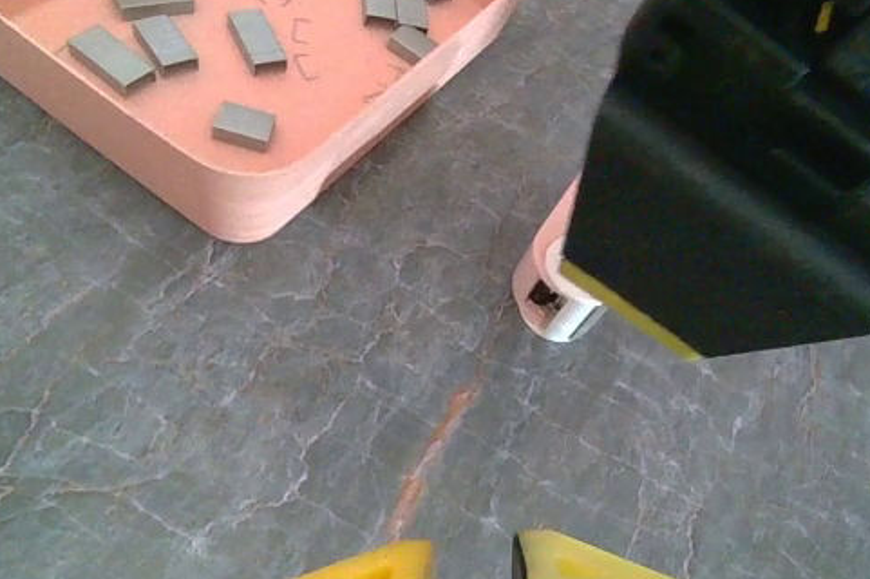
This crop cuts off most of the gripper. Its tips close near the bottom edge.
[INFO] fingertip-to-staples distance: 22 cm
[INFO] the tray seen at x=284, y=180 depth along approach from fingertips: 12 cm
[INFO] L/R of the tray w.r.t. gripper: Left
[INFO] Hand cam up/down from the gripper's centerline for the tray: Up
